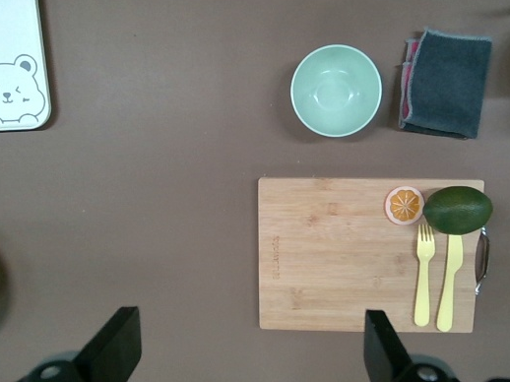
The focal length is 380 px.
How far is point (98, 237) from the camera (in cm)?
60.4
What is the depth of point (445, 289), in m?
0.568
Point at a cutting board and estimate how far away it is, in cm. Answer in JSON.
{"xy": [336, 261], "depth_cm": 57.4}
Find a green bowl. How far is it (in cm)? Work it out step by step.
Location: (336, 82)
Opposite edges: (336, 44), (336, 136)
Span in the image = 136 - 44 = 92 px
True span ~ 12.1 cm
Distance from the camera = focal length * true span / span in the image = 380 * 12.1 / 92 = 50.0 cm
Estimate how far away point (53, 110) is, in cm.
58.0
